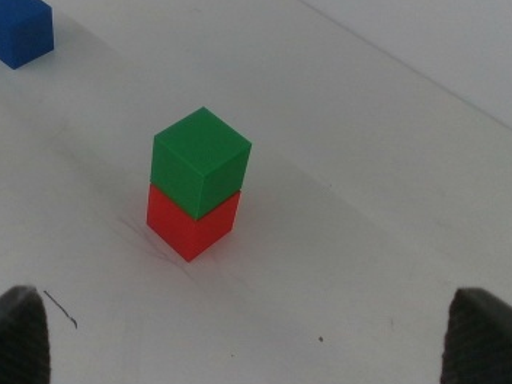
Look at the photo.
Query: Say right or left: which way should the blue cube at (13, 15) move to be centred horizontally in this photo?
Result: right
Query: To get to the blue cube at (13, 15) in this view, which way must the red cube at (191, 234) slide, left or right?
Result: left
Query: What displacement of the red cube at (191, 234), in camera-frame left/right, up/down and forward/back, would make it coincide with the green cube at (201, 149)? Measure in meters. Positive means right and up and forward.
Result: [+0.008, +0.063, -0.034]
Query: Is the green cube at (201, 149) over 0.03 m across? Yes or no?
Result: Yes
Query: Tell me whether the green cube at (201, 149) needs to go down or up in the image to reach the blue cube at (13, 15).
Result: up
